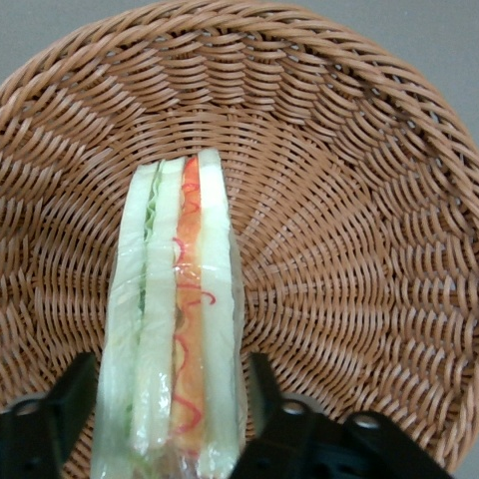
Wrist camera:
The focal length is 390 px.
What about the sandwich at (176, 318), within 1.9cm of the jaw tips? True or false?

False.

